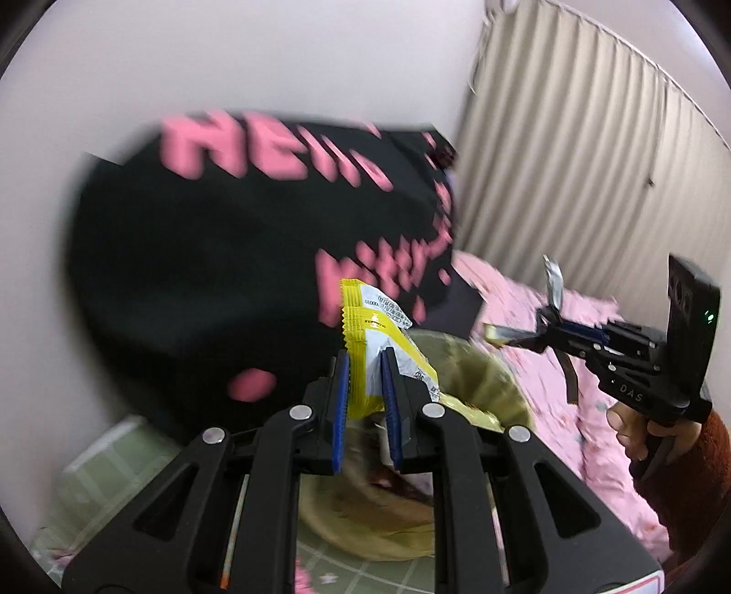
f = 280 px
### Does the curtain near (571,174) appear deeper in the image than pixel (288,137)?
yes

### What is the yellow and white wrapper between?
The yellow and white wrapper is between the blue-lined fingers of the gripper.

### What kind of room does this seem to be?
A bedroom

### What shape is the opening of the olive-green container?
Roughly round

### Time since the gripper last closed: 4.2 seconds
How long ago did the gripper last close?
The gripper last closed 4.2 seconds ago.

